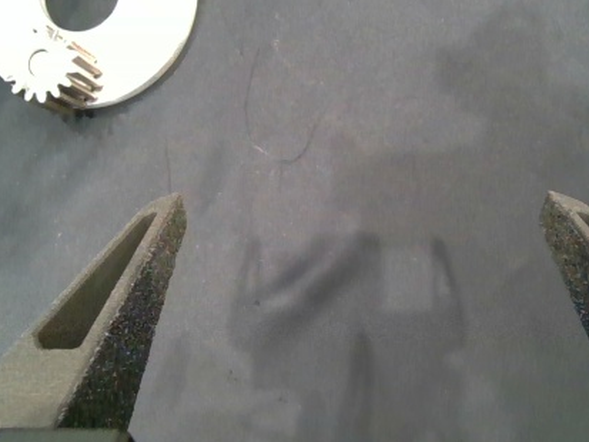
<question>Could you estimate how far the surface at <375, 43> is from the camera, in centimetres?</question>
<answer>27.0 cm</answer>
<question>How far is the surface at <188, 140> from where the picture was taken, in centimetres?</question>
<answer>28.0 cm</answer>
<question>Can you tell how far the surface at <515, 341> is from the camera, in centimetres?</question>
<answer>25.3 cm</answer>
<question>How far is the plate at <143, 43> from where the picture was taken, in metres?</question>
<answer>0.280 m</answer>
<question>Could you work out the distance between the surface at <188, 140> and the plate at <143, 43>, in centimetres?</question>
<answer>6.3 cm</answer>
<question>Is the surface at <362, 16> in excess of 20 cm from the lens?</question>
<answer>Yep</answer>
